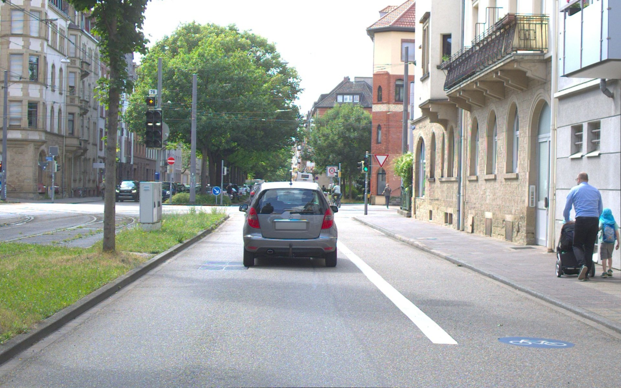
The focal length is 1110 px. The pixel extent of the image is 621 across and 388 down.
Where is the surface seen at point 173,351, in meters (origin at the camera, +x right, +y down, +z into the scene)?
(-1.19, 1.41, 9.74)

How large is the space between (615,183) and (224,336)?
1239cm

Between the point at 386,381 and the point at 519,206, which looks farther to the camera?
the point at 519,206

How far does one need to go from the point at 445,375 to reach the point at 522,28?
1868 centimetres

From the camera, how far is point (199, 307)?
1332cm

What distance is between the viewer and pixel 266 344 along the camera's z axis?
1029 centimetres

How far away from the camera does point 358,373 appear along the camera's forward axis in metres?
8.75

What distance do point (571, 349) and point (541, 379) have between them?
6.48 feet

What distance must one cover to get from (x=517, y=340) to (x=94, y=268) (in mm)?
8332

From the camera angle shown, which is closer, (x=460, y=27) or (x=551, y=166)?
(x=551, y=166)

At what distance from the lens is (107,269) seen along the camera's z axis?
57.0 feet

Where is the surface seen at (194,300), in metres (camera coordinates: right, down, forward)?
(-1.46, 1.40, 14.19)

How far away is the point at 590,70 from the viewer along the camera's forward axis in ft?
63.4

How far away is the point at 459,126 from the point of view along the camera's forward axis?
1629 inches

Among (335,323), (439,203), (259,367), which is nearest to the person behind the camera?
(259,367)

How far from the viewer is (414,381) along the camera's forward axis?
8.49 metres

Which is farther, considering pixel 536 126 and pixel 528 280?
pixel 536 126

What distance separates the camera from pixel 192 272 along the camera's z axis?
1884cm

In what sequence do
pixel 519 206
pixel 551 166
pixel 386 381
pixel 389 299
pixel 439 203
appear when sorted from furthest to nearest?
pixel 439 203, pixel 519 206, pixel 551 166, pixel 389 299, pixel 386 381

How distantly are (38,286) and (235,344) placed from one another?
526 centimetres

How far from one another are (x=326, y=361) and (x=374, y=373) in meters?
0.63

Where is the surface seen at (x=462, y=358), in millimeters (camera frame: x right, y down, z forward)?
(1345, 1464, 9670)

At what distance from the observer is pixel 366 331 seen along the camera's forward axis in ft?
36.7
